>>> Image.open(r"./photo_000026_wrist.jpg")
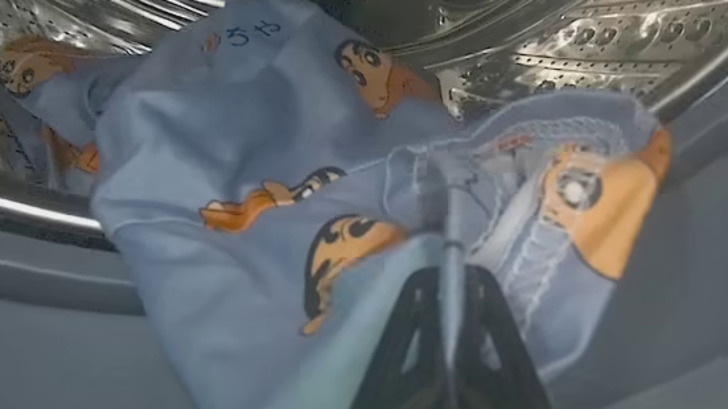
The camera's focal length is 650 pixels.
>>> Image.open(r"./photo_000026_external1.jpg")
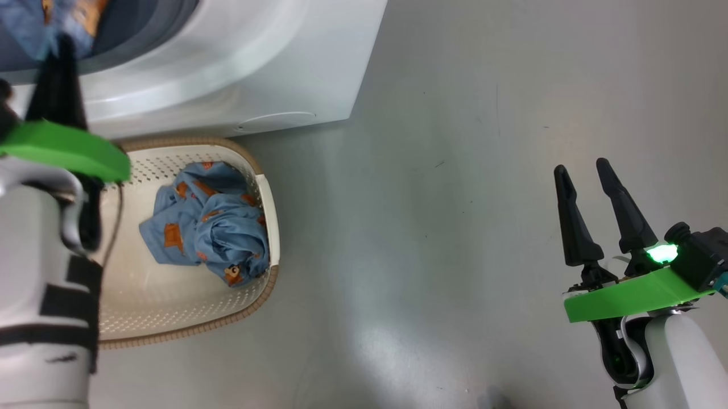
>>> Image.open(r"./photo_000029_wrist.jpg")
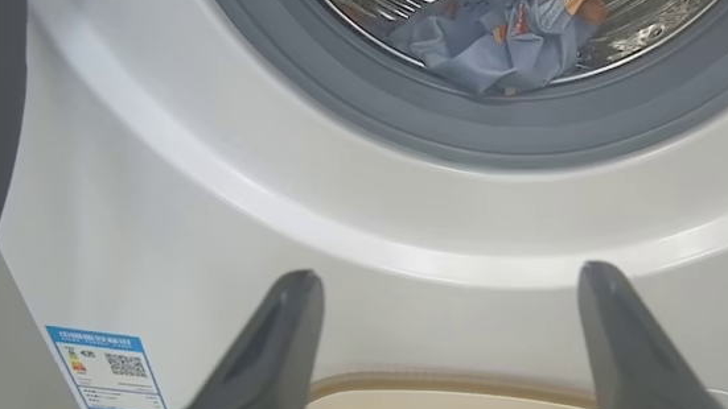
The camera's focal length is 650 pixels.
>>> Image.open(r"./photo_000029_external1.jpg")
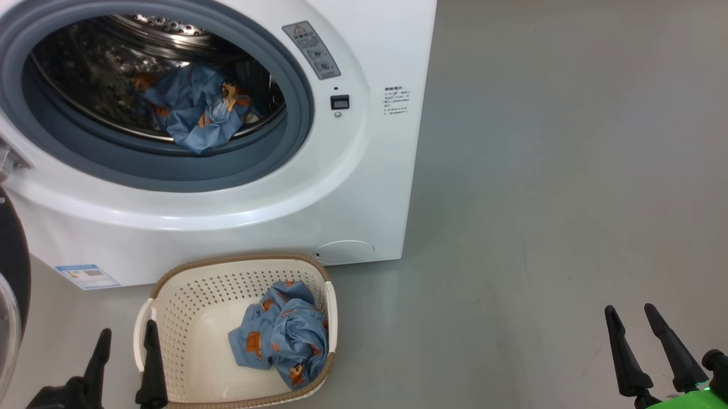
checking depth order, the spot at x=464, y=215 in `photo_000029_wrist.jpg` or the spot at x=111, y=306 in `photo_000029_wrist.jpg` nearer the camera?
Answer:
the spot at x=464, y=215 in `photo_000029_wrist.jpg`
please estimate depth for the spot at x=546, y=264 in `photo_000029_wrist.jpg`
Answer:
39.1 centimeters
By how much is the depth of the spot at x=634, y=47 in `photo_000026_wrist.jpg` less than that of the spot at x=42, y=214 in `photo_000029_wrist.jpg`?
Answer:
9.3 centimeters
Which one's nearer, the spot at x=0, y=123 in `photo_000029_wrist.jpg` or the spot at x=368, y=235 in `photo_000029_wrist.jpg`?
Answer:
the spot at x=0, y=123 in `photo_000029_wrist.jpg`
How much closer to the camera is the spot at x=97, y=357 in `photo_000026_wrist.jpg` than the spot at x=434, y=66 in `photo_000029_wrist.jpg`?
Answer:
24.7 centimeters
